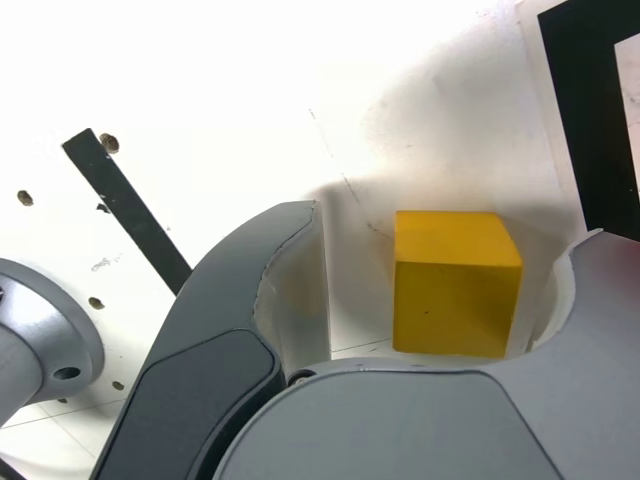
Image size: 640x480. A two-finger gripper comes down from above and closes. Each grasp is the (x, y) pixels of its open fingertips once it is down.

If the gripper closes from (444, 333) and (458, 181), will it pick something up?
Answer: Yes

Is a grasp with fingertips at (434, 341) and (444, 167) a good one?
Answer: Yes

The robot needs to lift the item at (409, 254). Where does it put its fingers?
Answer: [[355, 300], [554, 227]]

